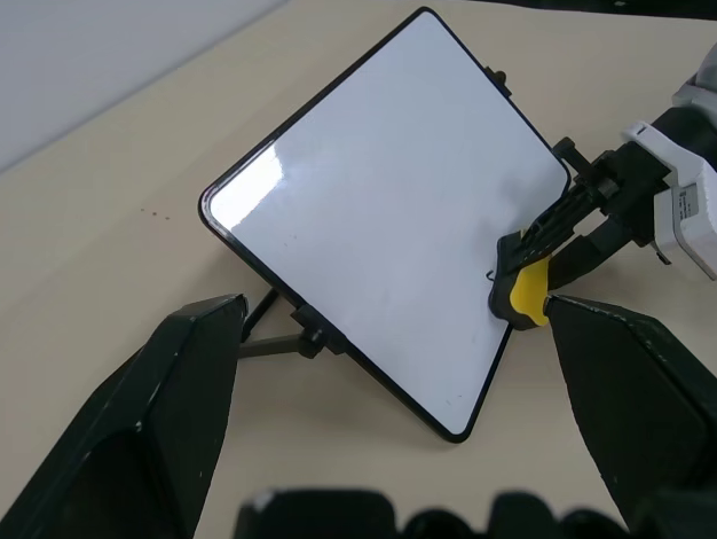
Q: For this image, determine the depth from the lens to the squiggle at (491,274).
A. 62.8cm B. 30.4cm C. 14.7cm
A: B
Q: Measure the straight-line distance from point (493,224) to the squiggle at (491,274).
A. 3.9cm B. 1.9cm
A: A
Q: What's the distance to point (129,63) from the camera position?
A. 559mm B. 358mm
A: A
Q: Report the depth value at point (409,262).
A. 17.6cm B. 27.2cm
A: B
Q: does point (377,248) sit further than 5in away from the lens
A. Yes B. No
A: A
